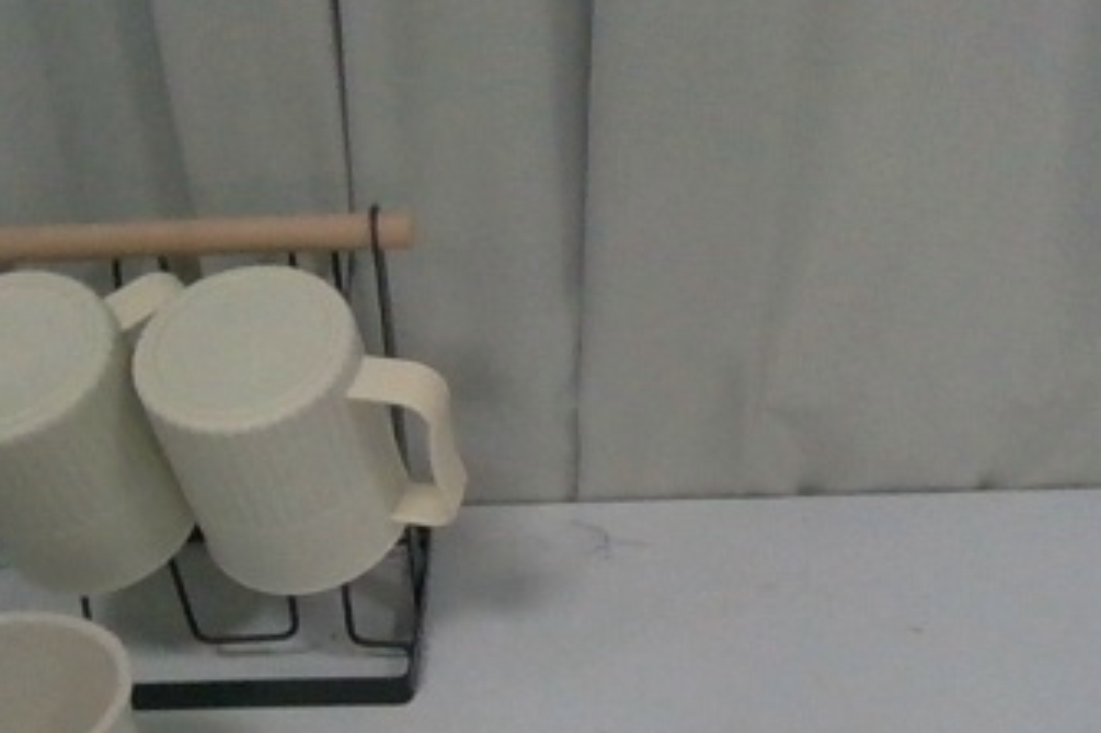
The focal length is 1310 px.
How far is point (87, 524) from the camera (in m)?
0.46
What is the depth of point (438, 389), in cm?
43.8
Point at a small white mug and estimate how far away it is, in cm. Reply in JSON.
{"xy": [8, 379], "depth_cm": 42.5}
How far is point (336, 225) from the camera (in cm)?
48.8
